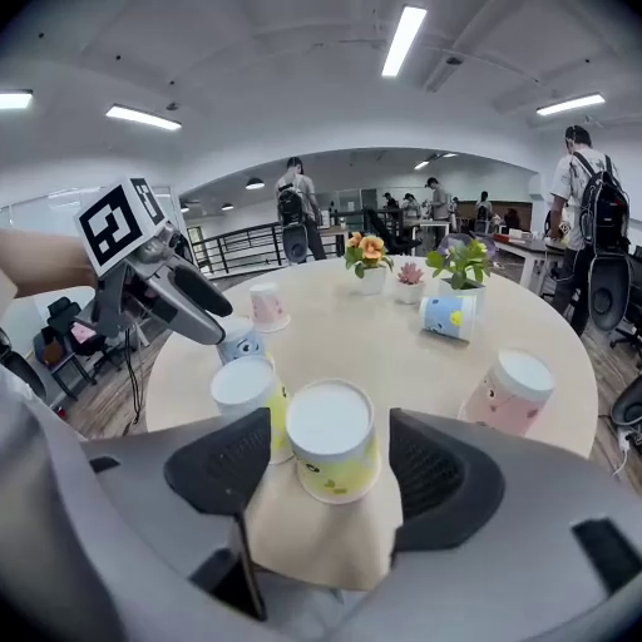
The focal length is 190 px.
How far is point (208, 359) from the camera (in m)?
0.296
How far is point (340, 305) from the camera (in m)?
0.427
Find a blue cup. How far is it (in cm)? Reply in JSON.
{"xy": [444, 315], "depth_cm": 25.3}
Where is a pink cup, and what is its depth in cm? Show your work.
Pixel: (268, 315)
Endpoints: (259, 283), (275, 330)
Apparent size = √((275 - 259)² + (330 - 283)²) = 50 px
Physical size ≈ 9.1 cm
Depth = focal length · physical size / apparent size = 190 · 9.1 / 50 = 34.6 cm
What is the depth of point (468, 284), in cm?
28.4
